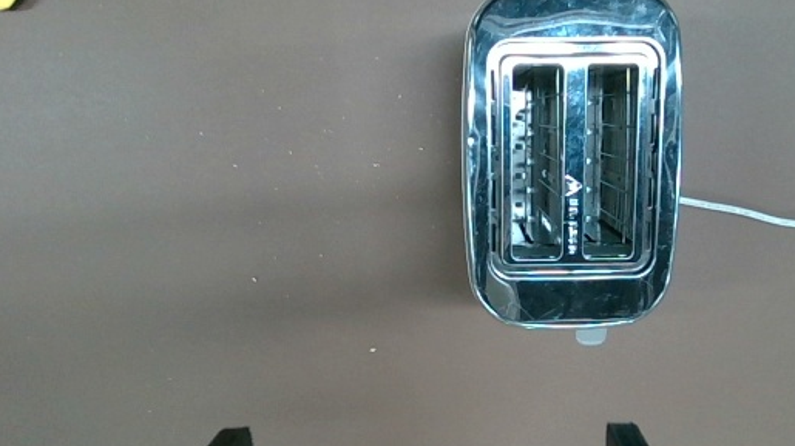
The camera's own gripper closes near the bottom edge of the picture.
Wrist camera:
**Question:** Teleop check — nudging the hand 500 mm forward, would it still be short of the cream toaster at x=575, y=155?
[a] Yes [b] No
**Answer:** [b] No

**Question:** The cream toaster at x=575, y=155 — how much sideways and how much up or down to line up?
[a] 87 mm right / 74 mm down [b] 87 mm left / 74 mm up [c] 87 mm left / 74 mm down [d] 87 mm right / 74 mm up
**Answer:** [d] 87 mm right / 74 mm up

